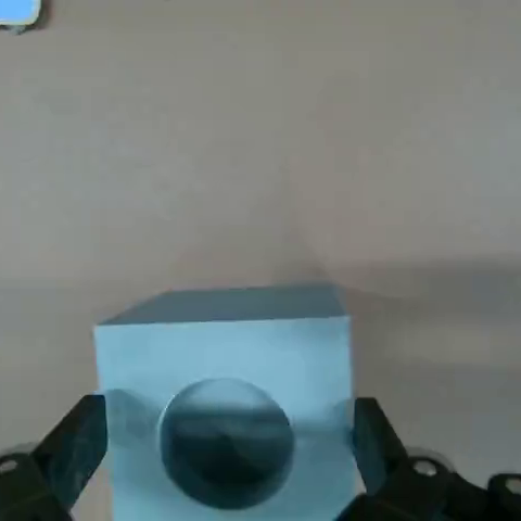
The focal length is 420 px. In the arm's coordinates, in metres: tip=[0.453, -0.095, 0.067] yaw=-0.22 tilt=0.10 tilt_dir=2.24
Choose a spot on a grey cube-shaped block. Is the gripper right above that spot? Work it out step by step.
Grey cube-shaped block: pixel (231, 434)
Spot straight below the gripper: (232, 402)
Gap right in the picture ≈ 0.000 m
Gap up in the picture ≈ -0.013 m
Picture right, in the arm's axes = (cos(yaw), sin(yaw)) = (cos(-0.22), sin(-0.22)) = (0.976, -0.218)
Picture up, in the arm's axes = (-sin(yaw), cos(yaw)) = (0.218, 0.976)
Move = gap right × picture right + gap up × picture up = 0.000 × (0.976, -0.218) + (-0.013) × (0.218, 0.976) = (-0.003, -0.013) m
Goal = tip + move = (0.453, -0.095) + (-0.003, -0.013) = (0.450, -0.108) m
Length of the move = √((-0.003)² + (-0.013)²) = 0.013 m
Lined up (within 0.02 m)? 0.013 < 0.02, so yes
